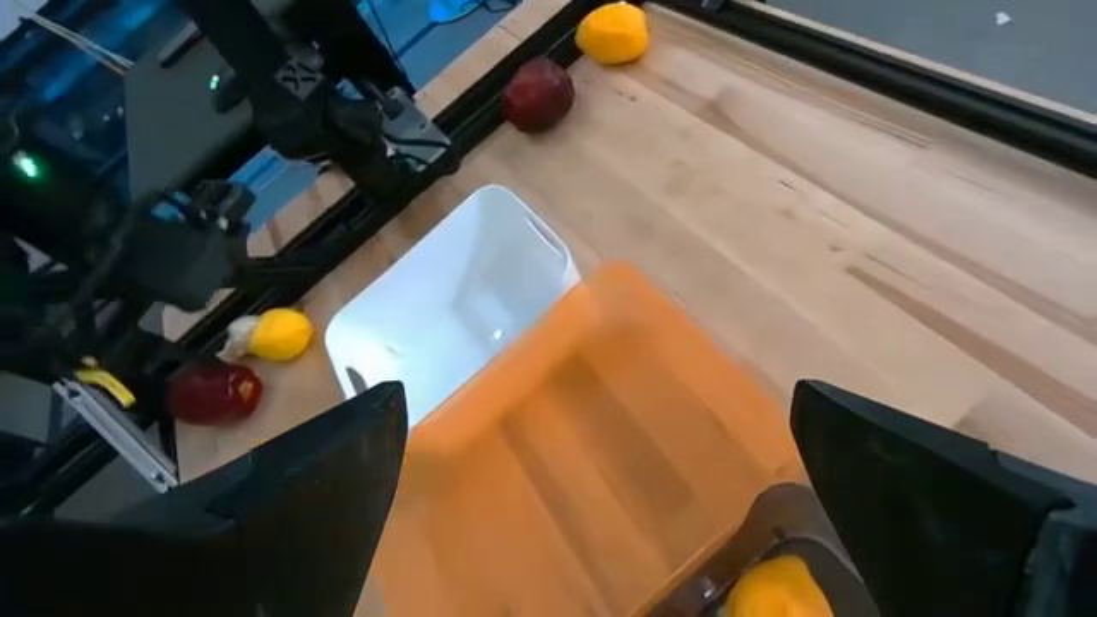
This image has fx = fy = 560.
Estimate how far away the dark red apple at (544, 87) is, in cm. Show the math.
Actual size ~ 7.3 cm
Edge pixels: (516, 125), (561, 67)
Size in the image = sqrt((561 - 516)**2 + (125 - 67)**2) = 73 px
Depth = focal length * actual size / size in the image = 560 * 7.3 / 73 = 56.0 cm
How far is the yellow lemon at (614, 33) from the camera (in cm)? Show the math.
Actual size ~ 7.5 cm
Edge pixels: (576, 40), (647, 28)
Size in the image = sqrt((647 - 576)**2 + (40 - 28)**2) = 72 px
Depth = focal length * actual size / size in the image = 560 * 7.5 / 72 = 58.3 cm
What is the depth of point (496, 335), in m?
0.48
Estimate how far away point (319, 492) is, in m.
0.07
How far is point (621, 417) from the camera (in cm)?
40.2
